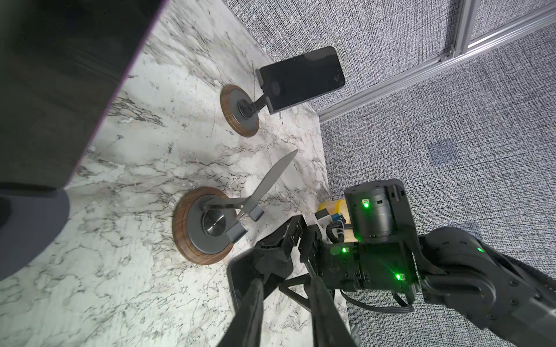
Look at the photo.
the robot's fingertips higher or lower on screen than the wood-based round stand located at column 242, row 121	lower
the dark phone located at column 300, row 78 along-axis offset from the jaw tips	11.6 in
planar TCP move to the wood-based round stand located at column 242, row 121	2.9 in left and 0.6 in up
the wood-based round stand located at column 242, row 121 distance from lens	13.6 in
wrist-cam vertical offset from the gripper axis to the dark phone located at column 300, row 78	3.1 in up
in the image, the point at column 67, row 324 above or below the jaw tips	below
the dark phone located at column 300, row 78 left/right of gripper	right
